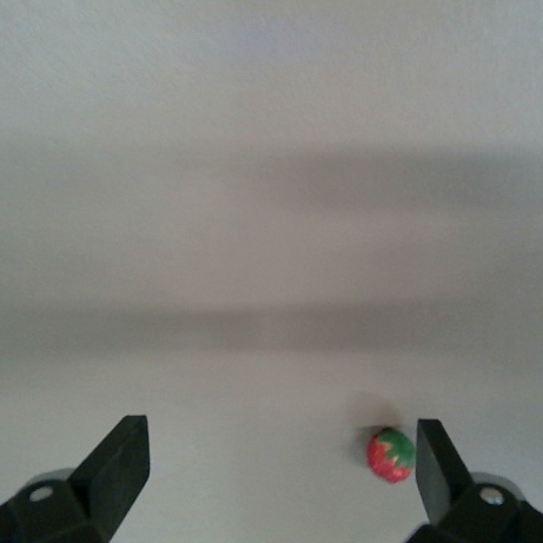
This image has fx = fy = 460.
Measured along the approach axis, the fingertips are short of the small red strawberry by 11.6 cm.
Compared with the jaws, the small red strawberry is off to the right.
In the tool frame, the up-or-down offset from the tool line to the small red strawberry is 7.7 cm down.
